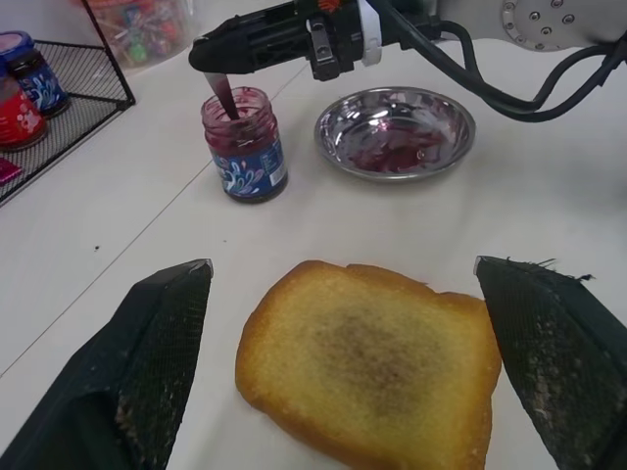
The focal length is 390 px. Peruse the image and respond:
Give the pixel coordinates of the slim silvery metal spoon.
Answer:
(227,97)

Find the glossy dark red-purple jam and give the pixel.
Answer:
(242, 147)

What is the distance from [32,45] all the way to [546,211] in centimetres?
54.5

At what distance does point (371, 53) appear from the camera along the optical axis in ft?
0.77

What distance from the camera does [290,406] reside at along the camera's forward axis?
0.20 metres

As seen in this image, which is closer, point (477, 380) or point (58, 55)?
point (477, 380)

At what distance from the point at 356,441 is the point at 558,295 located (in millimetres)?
147

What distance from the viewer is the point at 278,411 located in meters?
0.20

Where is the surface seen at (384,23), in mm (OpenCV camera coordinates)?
(43, -126, 219)

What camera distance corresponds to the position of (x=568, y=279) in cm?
7.4

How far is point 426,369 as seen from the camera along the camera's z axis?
0.668ft

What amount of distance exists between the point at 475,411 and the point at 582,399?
0.14m

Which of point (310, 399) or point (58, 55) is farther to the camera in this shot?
point (58, 55)

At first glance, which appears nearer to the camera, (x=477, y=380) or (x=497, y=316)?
(x=497, y=316)

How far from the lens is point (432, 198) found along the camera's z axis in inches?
12.31

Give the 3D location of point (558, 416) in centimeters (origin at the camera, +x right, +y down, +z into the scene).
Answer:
(4.5, 3.1, 7.0)

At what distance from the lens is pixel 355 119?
0.38 meters

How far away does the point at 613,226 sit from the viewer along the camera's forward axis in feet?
0.90

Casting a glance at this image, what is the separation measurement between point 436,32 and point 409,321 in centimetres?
18.0
